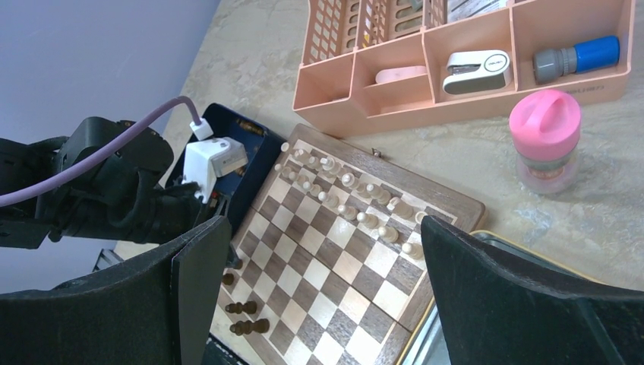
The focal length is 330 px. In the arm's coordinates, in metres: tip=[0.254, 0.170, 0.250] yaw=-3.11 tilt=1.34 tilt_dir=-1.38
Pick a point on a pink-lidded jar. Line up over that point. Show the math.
Pink-lidded jar: at (546, 114)
Spot straight below the gripper: (451, 275)
Offset right in the picture ≈ 0.101 m
Offset up in the picture ≈ 0.082 m
Picture right, in the arm's axes = (cos(yaw), sin(yaw)) = (cos(-3.11), sin(-3.11)) = (-1.000, -0.032)
Picture up, in the arm's axes = (-sin(yaw), cos(yaw)) = (0.032, -1.000)
Move = offset right × picture right + offset up × picture up = 0.101 × (-1.000, -0.032) + 0.082 × (0.032, -1.000) = (-0.098, -0.085) m
Goal = tip + move = (0.254, 0.170) + (-0.098, -0.085) = (0.156, 0.085) m
Distance to move = √((-0.098)² + (-0.085)²) = 0.130 m
Already lined up (within 0.02 m)? 0.130 ≥ 0.02, so no
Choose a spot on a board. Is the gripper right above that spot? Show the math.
Board: at (339, 289)
Spot straight below the gripper: (451, 275)
Offset right in the picture ≈ -0.124 m
Offset up in the picture ≈ -0.006 m
Picture right, in the arm's axes = (cos(yaw), sin(yaw)) = (cos(-3.11), sin(-3.11)) = (-1.000, -0.032)
Picture up, in the arm's axes = (-sin(yaw), cos(yaw)) = (0.032, -1.000)
Move = offset right × picture right + offset up × picture up = -0.124 × (-1.000, -0.032) + (-0.006) × (0.032, -1.000) = (0.124, 0.010) m
Goal = tip + move = (0.254, 0.170) + (0.124, 0.010) = (0.378, 0.180) m
Distance to move = √(0.124² + 0.010²) = 0.124 m
Lined up (within 0.02 m)? 0.124 ≥ 0.02, so no
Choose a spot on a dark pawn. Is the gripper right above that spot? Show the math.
Dark pawn: at (235, 308)
Spot straight below the gripper: (451, 275)
Offset right in the picture ≈ -0.257 m
Offset up in the picture ≈ -0.025 m
Picture right, in the arm's axes = (cos(yaw), sin(yaw)) = (cos(-3.11), sin(-3.11)) = (-1.000, -0.032)
Picture up, in the arm's axes = (-sin(yaw), cos(yaw)) = (0.032, -1.000)
Move = offset right × picture right + offset up × picture up = -0.257 × (-1.000, -0.032) + (-0.025) × (0.032, -1.000) = (0.256, 0.033) m
Goal = tip + move = (0.254, 0.170) + (0.256, 0.033) = (0.510, 0.203) m
Distance to move = √(0.256² + 0.033²) = 0.258 m
Lined up (within 0.02 m)? 0.258 ≥ 0.02, so no
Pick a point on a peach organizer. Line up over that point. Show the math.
Peach organizer: at (370, 36)
Spot straight below the gripper: (451, 275)
Offset right in the picture ≈ -0.059 m
Offset up in the picture ≈ 0.322 m
Picture right, in the arm's axes = (cos(yaw), sin(yaw)) = (cos(-3.11), sin(-3.11)) = (-1.000, -0.032)
Picture up, in the arm's axes = (-sin(yaw), cos(yaw)) = (0.032, -1.000)
Move = offset right × picture right + offset up × picture up = -0.059 × (-1.000, -0.032) + 0.322 × (0.032, -1.000) = (0.069, -0.320) m
Goal = tip + move = (0.254, 0.170) + (0.069, -0.320) = (0.323, -0.150) m
Distance to move = √(0.069² + (-0.320)²) = 0.327 m
Already lined up (within 0.02 m)? 0.327 ≥ 0.02, so no
